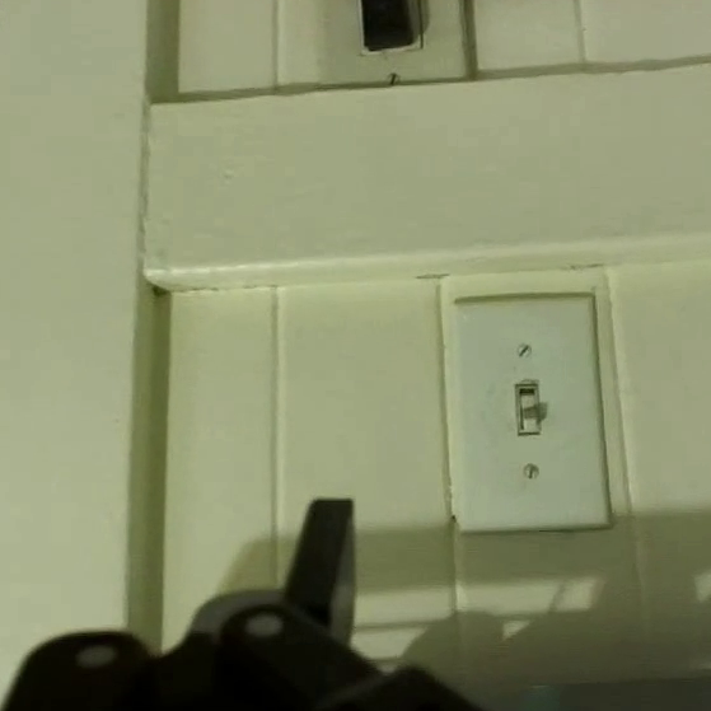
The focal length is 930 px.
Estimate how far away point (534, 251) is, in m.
0.46
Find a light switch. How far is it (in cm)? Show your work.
Location: (522, 359)
Edge pixels: (521, 296), (532, 530)
Size in the image = √((532 - 521)² + (530 - 296)²) = 234 px
Actual size ≈ 11.6 cm
Depth = focal length × actual size / size in the image = 930 × 11.6 / 234 = 46.1 cm
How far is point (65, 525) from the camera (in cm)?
43.3
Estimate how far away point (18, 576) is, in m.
0.43
